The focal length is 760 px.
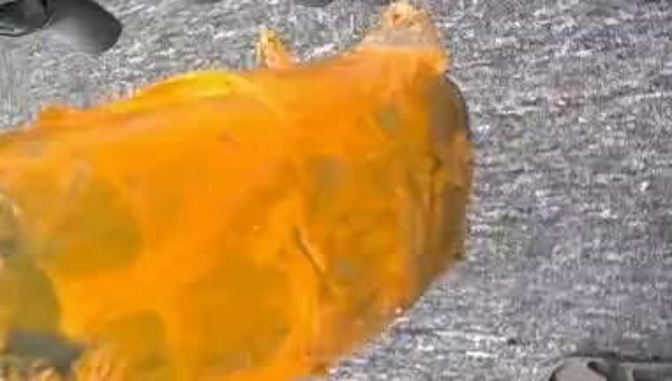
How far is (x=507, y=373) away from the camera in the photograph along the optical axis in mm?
649

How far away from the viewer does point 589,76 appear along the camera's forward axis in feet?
1.934

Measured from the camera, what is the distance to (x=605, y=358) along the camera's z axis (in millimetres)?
595

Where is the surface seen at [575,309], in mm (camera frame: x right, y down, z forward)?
(179, 91, 611)

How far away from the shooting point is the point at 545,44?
607 mm

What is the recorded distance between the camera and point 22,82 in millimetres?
1015

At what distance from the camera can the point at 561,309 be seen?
617mm

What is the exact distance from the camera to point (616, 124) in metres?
0.583

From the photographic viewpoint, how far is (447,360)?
68.0 cm

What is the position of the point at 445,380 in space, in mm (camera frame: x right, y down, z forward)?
(92, 167, 684)

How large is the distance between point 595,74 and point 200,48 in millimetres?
411

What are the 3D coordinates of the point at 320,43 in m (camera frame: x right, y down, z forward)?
(-0.018, -0.139, 0.725)

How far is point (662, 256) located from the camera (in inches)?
22.54

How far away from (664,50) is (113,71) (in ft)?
1.978
